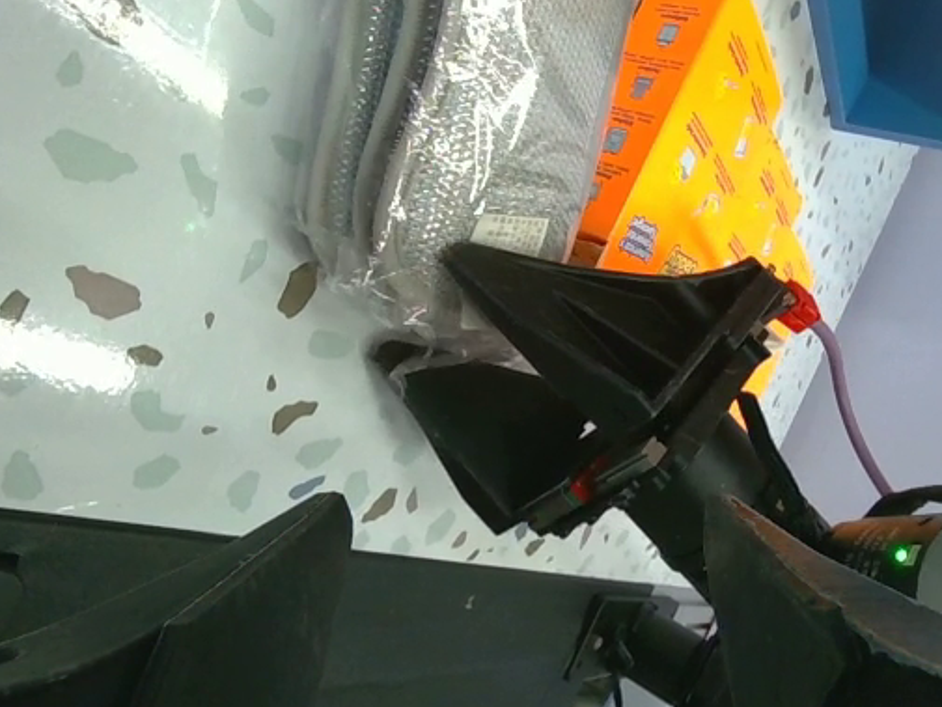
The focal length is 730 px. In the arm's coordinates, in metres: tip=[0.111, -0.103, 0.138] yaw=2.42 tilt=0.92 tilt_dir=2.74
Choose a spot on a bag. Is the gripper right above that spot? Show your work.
Bag: at (457, 103)
Spot straight below the gripper: (184, 311)
Error right in the picture ≈ 0.067 m
Error up in the picture ≈ 0.056 m
Picture right, in the arm's axes = (cos(yaw), sin(yaw)) = (cos(2.42), sin(2.42)) = (-0.751, 0.661)
Picture up, in the arm's axes = (-sin(yaw), cos(yaw)) = (-0.661, -0.751)
Move = error right × picture right + error up × picture up = 0.067 × (-0.751, 0.661) + 0.056 × (-0.661, -0.751) = (-0.087, 0.002) m
Target = tip + move = (0.111, -0.103) + (-0.087, 0.002) = (0.024, -0.101) m
Length of the move = √((-0.087)² + 0.002²) = 0.087 m
Lined up (within 0.02 m)? 0.087 ≥ 0.02, so no
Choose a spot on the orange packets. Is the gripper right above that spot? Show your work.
Orange packets: at (700, 118)
Spot straight below the gripper: (184, 311)
Error right in the picture ≈ 0.230 m
Error up in the picture ≈ 0.021 m
Picture right, in the arm's axes = (cos(yaw), sin(yaw)) = (cos(2.42), sin(2.42)) = (-0.751, 0.661)
Picture up, in the arm's axes = (-sin(yaw), cos(yaw)) = (-0.661, -0.751)
Move = error right × picture right + error up × picture up = 0.230 × (-0.751, 0.661) + 0.021 × (-0.661, -0.751) = (-0.187, 0.136) m
Target = tip + move = (0.111, -0.103) + (-0.187, 0.136) = (-0.076, 0.033) m
Length of the move = √((-0.187)² + 0.136²) = 0.231 m
Lined up (within 0.02 m)? 0.231 ≥ 0.02, so no
